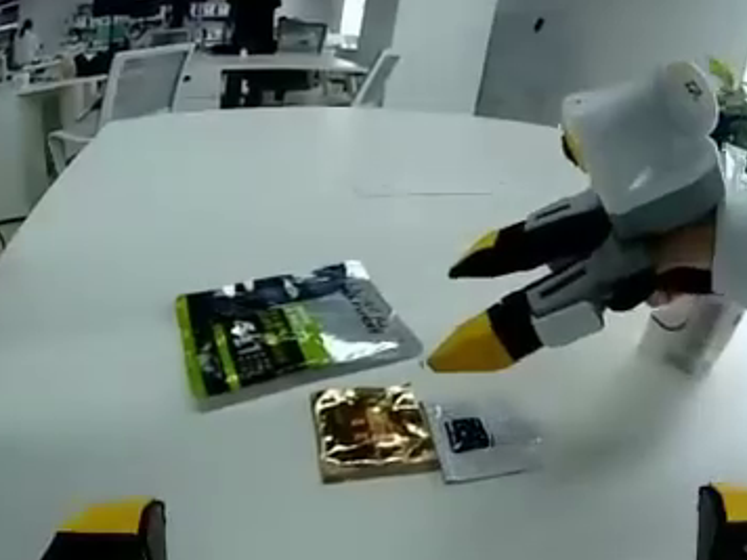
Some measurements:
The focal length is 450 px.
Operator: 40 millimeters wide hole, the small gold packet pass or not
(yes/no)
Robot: no
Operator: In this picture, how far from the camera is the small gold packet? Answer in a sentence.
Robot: The depth is 242 millimeters.
